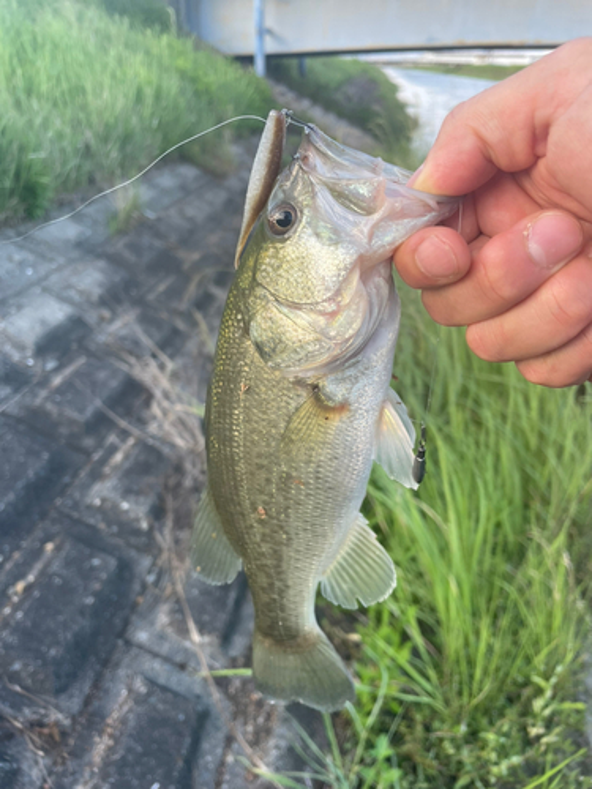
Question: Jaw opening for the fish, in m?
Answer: About 0.082 meters

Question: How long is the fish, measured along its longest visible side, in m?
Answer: About 0.235 meters

